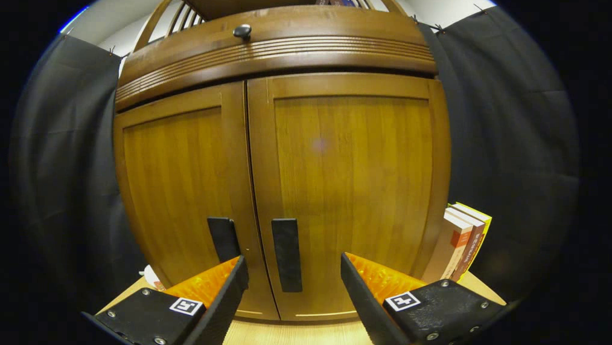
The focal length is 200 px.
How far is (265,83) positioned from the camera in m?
0.206

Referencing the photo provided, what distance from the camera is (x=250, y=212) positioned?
0.250 meters

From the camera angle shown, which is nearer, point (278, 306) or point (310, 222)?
point (310, 222)

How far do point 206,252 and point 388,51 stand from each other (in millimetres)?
450

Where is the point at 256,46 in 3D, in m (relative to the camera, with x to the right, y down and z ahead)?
(-0.062, -0.189, 0.197)

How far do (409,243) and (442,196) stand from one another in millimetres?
98

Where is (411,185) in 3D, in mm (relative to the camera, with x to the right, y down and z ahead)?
(144, 21, 234)

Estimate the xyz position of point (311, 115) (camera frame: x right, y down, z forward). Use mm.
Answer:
(7, -76, 215)

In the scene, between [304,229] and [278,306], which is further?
[278,306]

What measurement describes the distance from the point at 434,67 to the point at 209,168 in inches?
14.79

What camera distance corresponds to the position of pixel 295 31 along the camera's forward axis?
0.642ft

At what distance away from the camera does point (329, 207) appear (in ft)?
0.783

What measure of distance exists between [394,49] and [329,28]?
9.8cm

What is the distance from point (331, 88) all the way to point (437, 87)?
0.165 meters

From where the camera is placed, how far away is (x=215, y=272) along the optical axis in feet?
0.369

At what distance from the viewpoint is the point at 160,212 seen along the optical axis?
0.797 ft

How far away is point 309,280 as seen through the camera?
0.268m

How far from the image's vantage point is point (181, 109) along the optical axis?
0.213m

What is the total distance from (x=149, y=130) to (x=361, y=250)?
380 millimetres

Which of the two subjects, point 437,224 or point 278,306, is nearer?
point 437,224

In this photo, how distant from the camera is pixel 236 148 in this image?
0.233 metres
